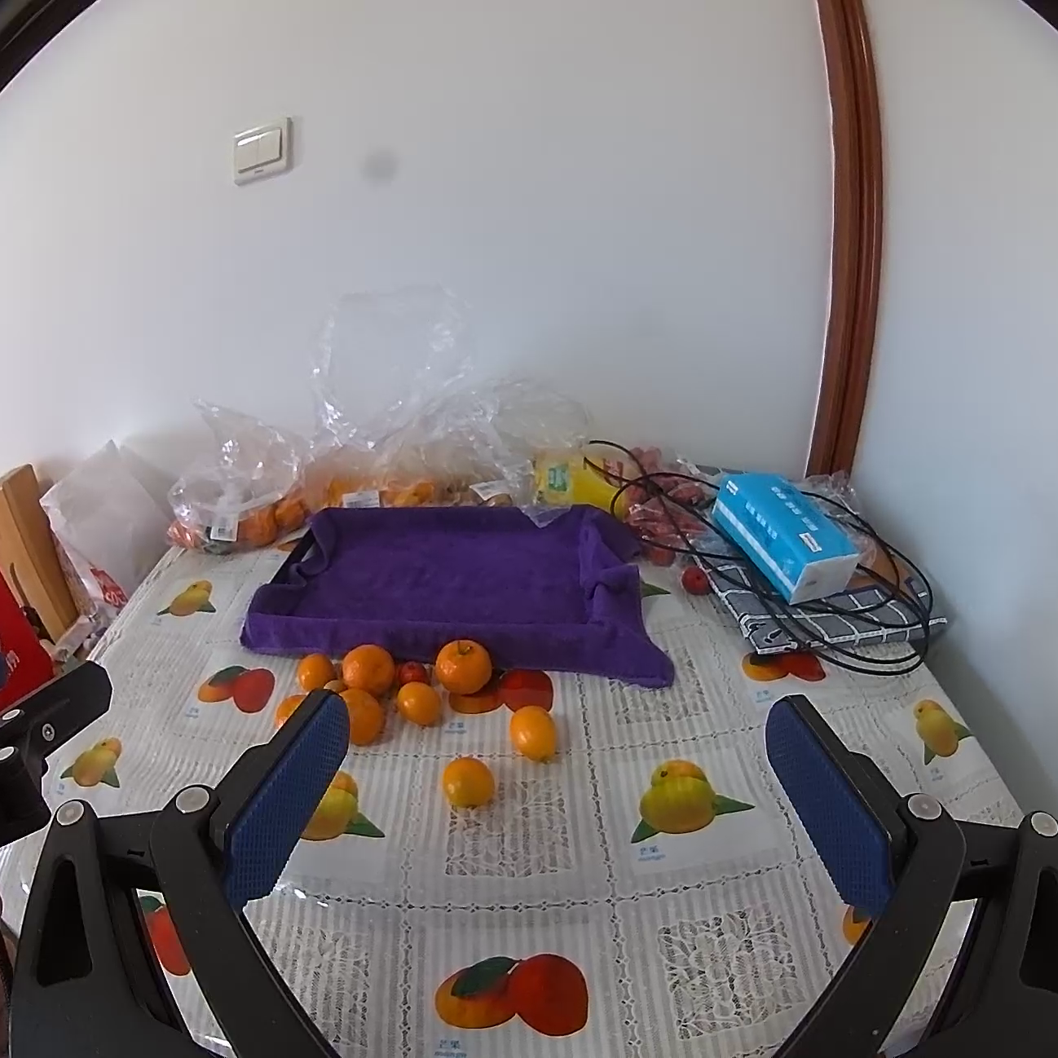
I'm curious how wide the large stemmed orange mandarin located at (464, 666) is. No need to be exact. Something like 4cm.
Camera distance of the purple towel located at (405, 581)? No need to be exact. 50cm or so.
The large stemmed orange mandarin located at (464, 666) to the purple towel located at (405, 581), how far? No need to be exact. My estimate is 17cm.
